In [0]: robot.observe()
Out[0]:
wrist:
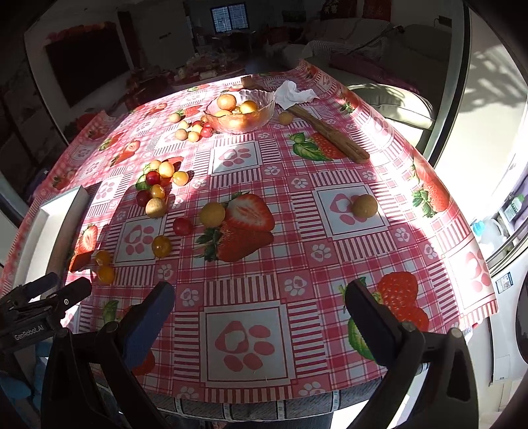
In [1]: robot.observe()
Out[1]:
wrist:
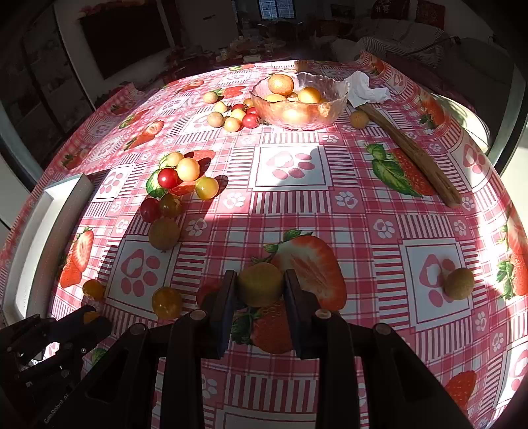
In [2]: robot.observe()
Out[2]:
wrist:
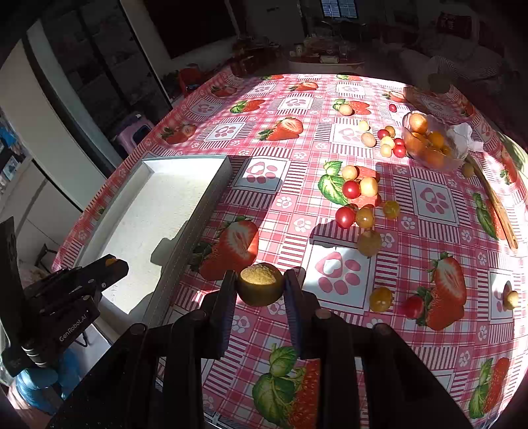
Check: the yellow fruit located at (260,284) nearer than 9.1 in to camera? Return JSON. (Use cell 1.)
{"result": true}
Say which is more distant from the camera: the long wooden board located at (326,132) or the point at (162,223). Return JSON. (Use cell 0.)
{"result": "long wooden board located at (326,132)"}
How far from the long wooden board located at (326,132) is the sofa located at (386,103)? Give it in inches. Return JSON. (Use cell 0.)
{"result_in": 20.2}
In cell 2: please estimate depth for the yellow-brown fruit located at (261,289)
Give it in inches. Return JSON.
{"result_in": 4.3}
